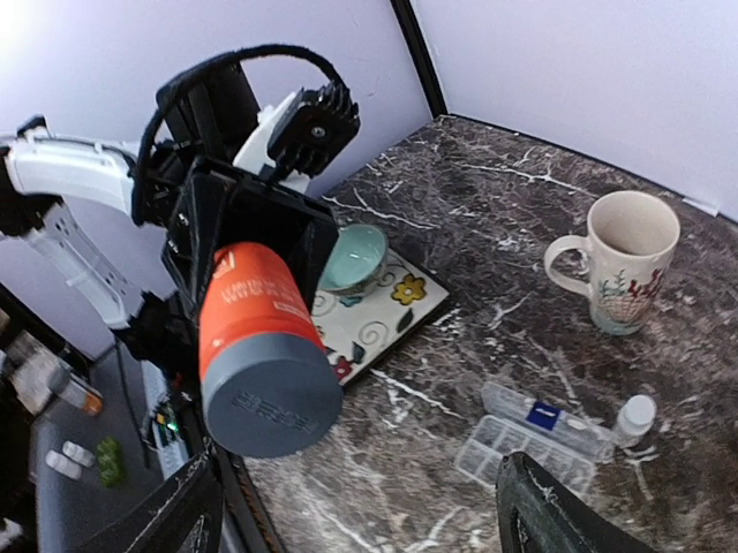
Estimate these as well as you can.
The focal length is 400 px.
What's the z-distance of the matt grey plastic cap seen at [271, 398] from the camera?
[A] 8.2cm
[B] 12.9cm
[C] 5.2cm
[B]
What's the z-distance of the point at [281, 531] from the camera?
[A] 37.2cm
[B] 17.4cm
[A]
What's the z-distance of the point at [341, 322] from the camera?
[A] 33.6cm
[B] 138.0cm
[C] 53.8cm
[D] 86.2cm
[C]
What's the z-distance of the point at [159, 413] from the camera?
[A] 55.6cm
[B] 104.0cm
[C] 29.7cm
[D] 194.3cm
[A]
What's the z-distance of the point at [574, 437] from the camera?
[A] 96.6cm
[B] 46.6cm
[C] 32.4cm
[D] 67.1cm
[C]
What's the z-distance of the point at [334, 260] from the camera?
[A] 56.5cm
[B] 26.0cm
[A]
